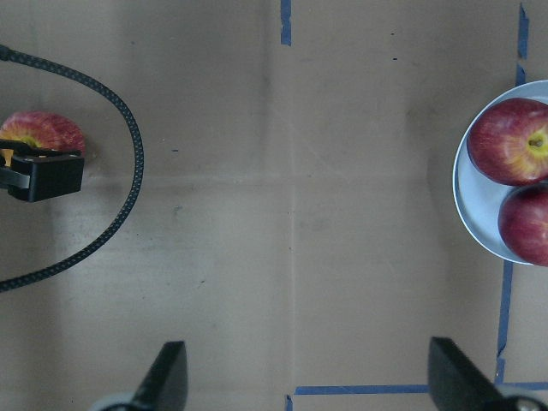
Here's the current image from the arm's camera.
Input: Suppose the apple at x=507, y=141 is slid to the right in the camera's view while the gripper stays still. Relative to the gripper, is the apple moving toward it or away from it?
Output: away from it
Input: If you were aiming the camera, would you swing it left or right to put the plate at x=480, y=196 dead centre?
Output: right
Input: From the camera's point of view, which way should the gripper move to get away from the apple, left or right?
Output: left
